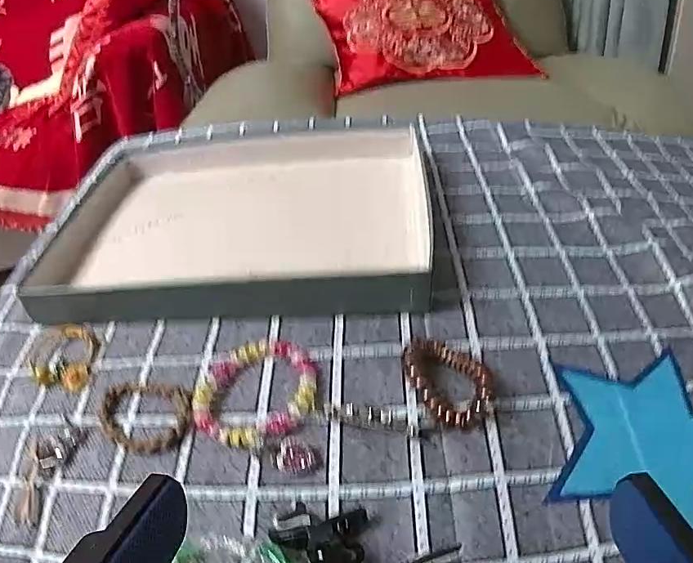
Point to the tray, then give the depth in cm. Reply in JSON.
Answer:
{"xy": [245, 225], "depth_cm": 38.8}

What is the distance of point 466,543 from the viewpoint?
193 millimetres

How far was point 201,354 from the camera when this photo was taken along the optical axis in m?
0.29

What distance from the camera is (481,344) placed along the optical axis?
11.06 inches

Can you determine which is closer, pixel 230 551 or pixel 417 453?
pixel 230 551

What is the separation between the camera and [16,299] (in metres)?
0.35

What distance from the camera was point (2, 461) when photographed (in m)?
0.24

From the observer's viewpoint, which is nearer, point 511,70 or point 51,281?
point 51,281

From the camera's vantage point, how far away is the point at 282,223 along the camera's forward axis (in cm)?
38.5

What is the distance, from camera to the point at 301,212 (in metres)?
0.40

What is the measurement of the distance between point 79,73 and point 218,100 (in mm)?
328

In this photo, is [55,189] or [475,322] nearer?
[475,322]

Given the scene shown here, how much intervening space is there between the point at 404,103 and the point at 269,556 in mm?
775

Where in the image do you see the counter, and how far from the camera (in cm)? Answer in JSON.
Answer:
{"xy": [614, 236], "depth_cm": 35.0}

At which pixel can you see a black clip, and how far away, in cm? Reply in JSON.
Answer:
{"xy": [331, 535], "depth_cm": 18.7}

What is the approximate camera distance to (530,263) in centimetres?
33.4

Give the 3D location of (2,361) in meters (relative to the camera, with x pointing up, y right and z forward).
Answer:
(-0.050, -0.257, 0.306)

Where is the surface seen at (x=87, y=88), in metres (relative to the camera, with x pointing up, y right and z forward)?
(0.384, -0.507, 0.837)

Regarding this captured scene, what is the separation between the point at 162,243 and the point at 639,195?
416 mm

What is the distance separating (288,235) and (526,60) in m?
0.80
